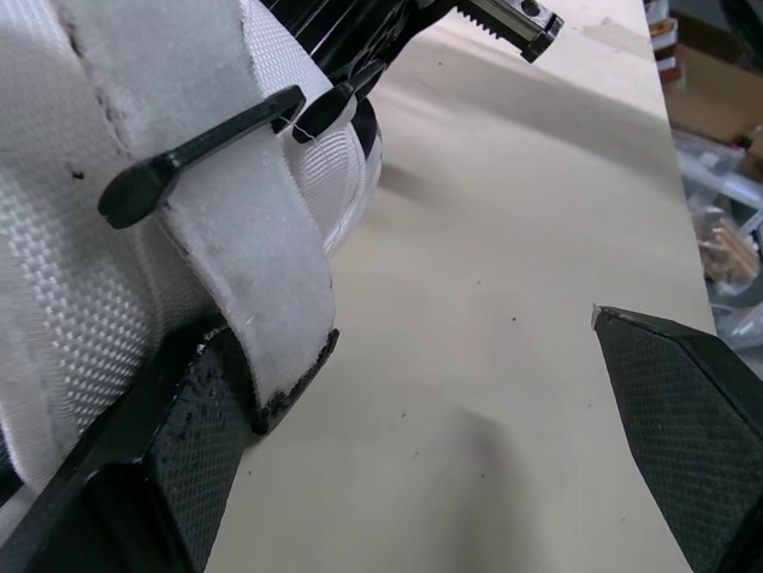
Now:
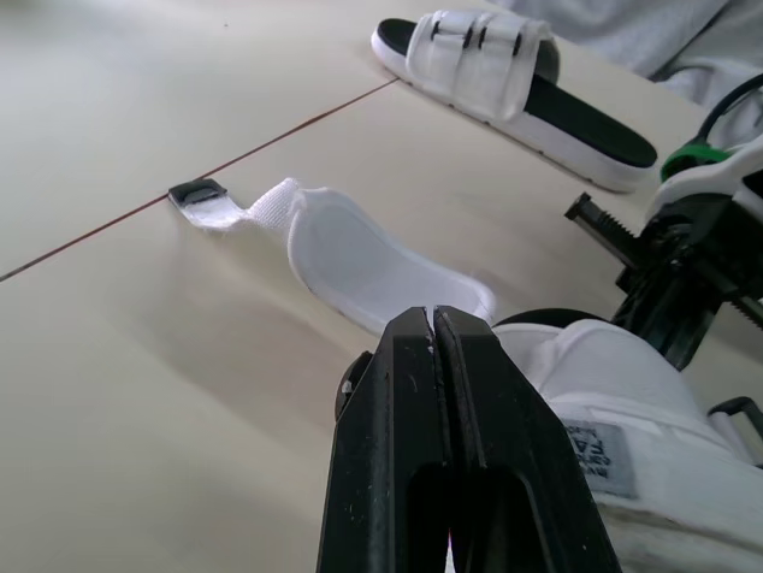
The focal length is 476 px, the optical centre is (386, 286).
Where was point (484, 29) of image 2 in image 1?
out of view
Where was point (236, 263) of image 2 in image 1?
out of view
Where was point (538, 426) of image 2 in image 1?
on the gripper
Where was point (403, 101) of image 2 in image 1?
out of view
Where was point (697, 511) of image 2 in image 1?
out of view
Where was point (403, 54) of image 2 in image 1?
out of view
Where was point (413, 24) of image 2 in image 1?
out of view
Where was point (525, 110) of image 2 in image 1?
out of view
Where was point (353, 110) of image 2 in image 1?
out of view
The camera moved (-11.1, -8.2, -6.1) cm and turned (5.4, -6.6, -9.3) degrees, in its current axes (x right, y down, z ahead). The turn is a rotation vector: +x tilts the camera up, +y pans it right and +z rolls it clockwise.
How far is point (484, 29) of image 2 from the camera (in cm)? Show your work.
In image 1: out of view, so can't triangulate
Estimated depth ~ 35.1 cm
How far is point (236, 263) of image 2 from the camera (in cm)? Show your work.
In image 1: out of view, so can't triangulate
Estimated depth ~ 21.7 cm
